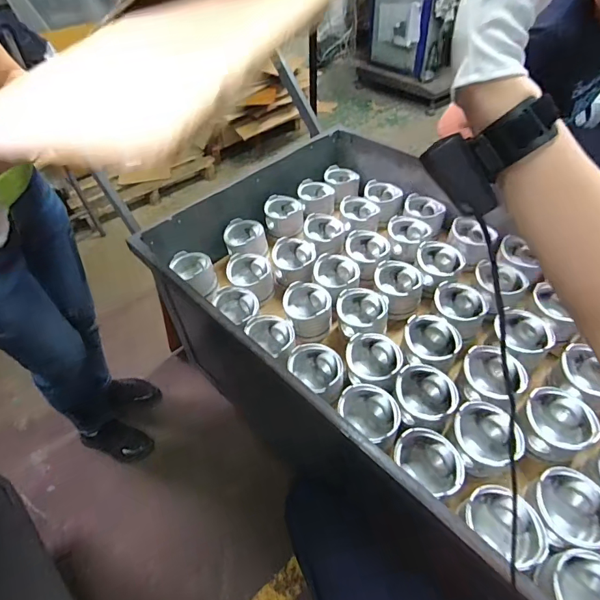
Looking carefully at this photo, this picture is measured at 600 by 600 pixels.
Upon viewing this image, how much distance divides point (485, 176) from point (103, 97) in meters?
0.302

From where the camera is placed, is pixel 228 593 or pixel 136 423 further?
pixel 136 423

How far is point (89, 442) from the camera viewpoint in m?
1.260

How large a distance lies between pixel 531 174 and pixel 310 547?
2.029 feet

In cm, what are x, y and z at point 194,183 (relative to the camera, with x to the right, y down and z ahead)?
(-61.5, -68.1, 229.1)

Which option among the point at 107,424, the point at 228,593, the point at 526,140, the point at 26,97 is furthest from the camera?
the point at 107,424

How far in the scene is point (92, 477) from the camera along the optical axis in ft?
3.952

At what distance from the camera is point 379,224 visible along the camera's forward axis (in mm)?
1090

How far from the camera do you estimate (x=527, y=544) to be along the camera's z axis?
60.3 centimetres

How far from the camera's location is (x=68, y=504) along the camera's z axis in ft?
3.765

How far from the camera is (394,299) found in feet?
3.104

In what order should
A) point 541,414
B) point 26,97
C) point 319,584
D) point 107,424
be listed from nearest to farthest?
point 26,97, point 319,584, point 541,414, point 107,424

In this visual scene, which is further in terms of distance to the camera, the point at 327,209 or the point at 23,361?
the point at 327,209

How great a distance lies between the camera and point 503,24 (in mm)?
292

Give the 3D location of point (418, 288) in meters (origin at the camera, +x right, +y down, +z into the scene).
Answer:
(0.268, -0.028, 0.932)

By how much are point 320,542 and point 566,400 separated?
18.81 inches

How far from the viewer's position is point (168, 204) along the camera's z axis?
220.2 centimetres

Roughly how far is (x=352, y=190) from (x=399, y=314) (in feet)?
1.556

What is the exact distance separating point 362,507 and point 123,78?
67.5 cm

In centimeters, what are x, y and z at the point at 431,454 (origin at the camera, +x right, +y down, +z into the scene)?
(21.6, 25.4, 68.3)

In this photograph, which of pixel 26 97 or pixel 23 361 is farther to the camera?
pixel 23 361

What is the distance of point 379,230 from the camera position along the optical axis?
1.099 metres

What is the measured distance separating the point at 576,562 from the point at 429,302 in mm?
502
